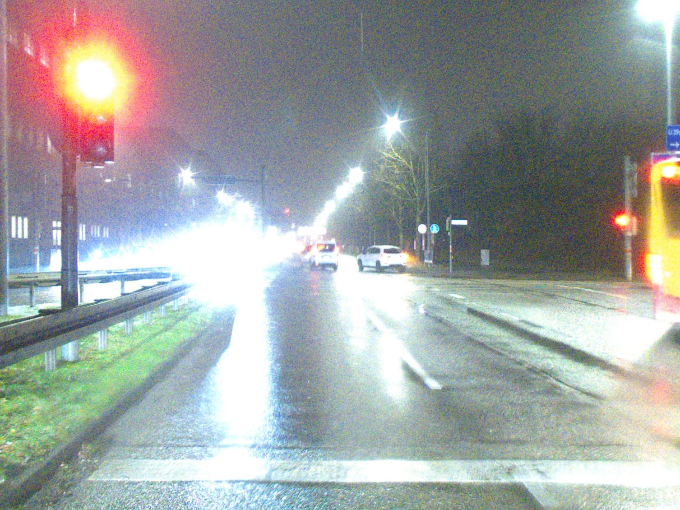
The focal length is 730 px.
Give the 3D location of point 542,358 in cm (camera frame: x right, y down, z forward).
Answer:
(292, 142, 1060)

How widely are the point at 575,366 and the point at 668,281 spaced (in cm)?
373

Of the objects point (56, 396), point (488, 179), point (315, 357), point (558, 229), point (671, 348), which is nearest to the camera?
point (56, 396)

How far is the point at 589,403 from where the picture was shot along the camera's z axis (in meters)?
7.53

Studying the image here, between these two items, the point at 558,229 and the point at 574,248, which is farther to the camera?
the point at 558,229

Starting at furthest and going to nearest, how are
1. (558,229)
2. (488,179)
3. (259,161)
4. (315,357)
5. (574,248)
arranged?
(488,179), (558,229), (574,248), (259,161), (315,357)

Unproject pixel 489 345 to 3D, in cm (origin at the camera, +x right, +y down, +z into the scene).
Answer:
(243, 141, 1190)

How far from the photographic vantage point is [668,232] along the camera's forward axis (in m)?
12.4

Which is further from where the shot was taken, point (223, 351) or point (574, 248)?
point (574, 248)

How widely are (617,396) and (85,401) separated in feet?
17.9

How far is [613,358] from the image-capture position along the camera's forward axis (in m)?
10.4

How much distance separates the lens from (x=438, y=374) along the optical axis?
9143 mm

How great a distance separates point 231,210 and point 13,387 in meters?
35.6

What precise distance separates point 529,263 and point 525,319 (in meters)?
39.5

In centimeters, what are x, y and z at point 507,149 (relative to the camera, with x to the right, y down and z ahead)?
(1601, -960, 6968)

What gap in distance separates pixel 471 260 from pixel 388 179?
10920 millimetres

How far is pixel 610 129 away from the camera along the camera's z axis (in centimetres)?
5288

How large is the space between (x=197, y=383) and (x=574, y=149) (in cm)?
5194

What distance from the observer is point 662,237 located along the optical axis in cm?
1241

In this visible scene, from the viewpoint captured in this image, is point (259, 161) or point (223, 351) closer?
point (223, 351)

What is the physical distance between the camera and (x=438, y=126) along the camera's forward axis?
56740mm

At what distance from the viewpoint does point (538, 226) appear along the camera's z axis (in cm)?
6164

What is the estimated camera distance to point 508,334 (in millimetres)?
13287
